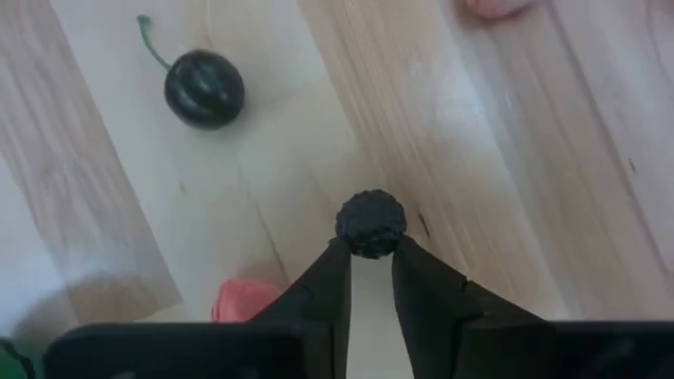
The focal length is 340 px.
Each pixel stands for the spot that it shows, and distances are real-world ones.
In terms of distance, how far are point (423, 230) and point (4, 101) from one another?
0.17m

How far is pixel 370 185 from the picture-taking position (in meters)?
0.12

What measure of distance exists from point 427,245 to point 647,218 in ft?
0.24

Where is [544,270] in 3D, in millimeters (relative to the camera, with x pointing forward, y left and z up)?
(117, -72, -27)

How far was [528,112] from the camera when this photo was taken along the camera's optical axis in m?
0.11

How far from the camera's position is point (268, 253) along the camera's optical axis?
127 mm

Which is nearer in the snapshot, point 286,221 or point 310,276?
point 310,276

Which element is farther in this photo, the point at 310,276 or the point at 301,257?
the point at 301,257

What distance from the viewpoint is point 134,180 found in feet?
0.43

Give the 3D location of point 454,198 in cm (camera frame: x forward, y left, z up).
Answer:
(11.9, -4.1, -0.2)

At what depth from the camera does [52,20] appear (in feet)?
0.43

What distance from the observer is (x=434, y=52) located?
0.381ft

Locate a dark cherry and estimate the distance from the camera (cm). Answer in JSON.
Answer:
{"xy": [205, 88], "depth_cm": 10.8}

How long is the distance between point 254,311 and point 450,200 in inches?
3.03

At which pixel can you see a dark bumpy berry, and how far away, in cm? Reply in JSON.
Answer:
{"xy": [371, 220], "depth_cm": 10.6}

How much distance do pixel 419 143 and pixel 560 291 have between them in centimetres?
7.1

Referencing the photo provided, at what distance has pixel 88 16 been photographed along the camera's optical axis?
0.13m

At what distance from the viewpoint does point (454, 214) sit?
0.12 m

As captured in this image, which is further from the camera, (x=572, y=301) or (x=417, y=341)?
(x=572, y=301)
